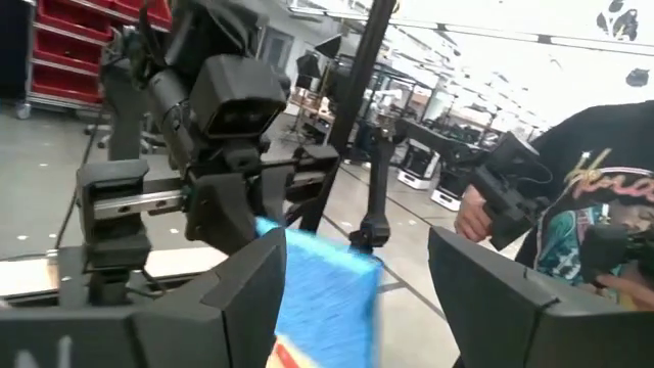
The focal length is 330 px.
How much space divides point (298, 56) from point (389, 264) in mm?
4115

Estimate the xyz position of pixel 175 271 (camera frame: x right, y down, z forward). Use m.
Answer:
(-0.322, 0.176, 0.687)

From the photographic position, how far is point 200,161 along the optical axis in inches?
8.69

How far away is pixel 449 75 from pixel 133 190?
5.143 metres

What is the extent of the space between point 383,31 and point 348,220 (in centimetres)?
323.6

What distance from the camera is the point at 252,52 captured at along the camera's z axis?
0.244 metres

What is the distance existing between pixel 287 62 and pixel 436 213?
3524 millimetres

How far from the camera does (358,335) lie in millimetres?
150

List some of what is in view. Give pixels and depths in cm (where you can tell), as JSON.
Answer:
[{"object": "person", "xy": [560, 248]}, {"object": "sponge", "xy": [322, 291], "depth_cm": 16.5}]

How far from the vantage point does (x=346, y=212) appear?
3992 millimetres

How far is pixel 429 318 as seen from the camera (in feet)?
7.821

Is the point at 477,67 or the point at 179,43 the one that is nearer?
the point at 179,43

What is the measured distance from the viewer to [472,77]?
4583 mm

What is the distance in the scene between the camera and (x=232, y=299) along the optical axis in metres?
0.062

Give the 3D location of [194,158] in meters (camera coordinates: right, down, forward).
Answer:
(-0.090, -0.019, 0.219)

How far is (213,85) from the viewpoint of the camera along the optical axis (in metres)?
0.201

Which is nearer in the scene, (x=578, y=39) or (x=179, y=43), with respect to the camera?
(x=179, y=43)

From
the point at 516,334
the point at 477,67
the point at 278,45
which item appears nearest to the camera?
the point at 516,334
